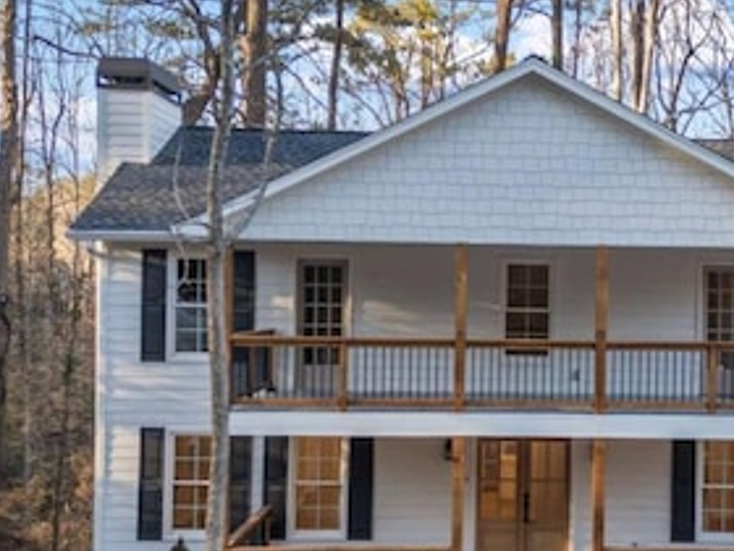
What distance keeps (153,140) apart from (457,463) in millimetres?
7405

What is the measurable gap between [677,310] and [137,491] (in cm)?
763

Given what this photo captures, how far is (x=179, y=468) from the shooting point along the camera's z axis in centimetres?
1399

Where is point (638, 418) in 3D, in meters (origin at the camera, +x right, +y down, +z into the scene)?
(3.21, 1.70, 11.69)

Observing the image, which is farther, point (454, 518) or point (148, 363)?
point (148, 363)

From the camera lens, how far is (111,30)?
24.9 m

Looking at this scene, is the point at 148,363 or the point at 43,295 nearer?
the point at 148,363

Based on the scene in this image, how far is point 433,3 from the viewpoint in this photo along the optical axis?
967 inches

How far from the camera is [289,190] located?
1270cm

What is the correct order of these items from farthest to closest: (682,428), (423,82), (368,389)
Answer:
(423,82) → (368,389) → (682,428)

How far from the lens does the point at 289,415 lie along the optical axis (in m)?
12.3

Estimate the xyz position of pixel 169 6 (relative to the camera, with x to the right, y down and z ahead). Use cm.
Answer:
(-375, -525, 2120)

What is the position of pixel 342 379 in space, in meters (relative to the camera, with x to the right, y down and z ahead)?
(-0.26, 1.23, 12.23)

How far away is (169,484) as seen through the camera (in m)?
13.9

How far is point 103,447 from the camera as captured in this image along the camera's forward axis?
14.0 metres

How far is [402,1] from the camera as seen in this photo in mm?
24586

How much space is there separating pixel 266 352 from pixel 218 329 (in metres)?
5.43

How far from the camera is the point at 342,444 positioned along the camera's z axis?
14146 millimetres

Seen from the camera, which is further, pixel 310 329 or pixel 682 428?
pixel 310 329

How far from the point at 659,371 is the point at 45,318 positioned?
23.3 metres

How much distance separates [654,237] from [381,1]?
46.3 feet

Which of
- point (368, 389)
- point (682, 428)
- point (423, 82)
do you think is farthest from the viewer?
point (423, 82)

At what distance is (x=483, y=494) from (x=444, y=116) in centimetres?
536
